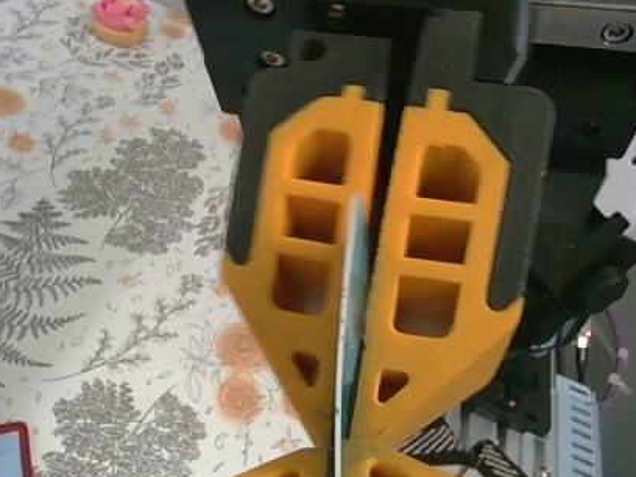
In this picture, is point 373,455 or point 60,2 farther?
point 60,2

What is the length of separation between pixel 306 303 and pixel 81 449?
0.932ft

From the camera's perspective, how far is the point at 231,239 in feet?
0.370

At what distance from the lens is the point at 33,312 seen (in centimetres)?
39.7

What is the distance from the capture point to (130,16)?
2.038 ft

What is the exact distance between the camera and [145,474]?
0.349 metres

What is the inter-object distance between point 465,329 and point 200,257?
387mm

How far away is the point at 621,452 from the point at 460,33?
1.519 feet

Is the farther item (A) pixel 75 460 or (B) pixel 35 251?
(B) pixel 35 251

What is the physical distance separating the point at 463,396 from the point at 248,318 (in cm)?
4.1

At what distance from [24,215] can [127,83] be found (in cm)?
19.9

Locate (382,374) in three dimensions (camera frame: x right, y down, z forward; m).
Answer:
(0.011, 0.023, 0.105)

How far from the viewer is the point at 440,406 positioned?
0.107m

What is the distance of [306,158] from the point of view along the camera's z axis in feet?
0.385

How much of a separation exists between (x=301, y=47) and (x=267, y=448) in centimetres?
31.2

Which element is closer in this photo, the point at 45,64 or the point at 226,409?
the point at 226,409

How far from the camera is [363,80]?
0.116 metres

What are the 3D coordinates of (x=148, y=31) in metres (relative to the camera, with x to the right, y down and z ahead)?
(-0.183, -0.223, 0.666)

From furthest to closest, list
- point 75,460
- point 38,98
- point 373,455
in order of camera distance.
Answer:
1. point 38,98
2. point 75,460
3. point 373,455

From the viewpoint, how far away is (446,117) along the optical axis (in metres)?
0.108

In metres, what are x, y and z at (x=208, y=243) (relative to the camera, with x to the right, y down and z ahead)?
(-0.087, 0.004, 0.484)

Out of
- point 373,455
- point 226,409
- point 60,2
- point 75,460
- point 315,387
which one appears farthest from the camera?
point 60,2

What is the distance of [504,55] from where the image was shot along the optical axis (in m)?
0.111
